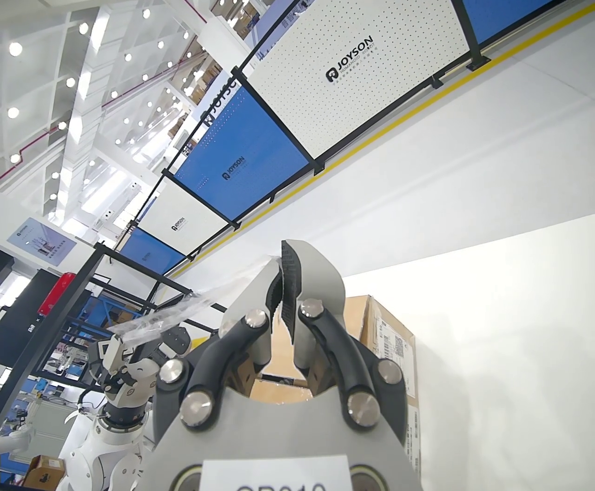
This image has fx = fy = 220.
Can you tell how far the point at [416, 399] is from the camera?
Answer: approx. 0.32 meters
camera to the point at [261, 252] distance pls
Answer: approx. 2.33 meters
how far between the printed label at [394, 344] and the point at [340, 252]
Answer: approx. 1.22 meters
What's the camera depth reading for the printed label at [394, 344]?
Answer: approx. 0.31 meters
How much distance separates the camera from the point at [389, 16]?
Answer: approx. 1.39 meters
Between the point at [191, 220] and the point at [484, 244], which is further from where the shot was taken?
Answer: the point at [191, 220]
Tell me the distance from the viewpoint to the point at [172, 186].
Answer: approx. 2.93 meters
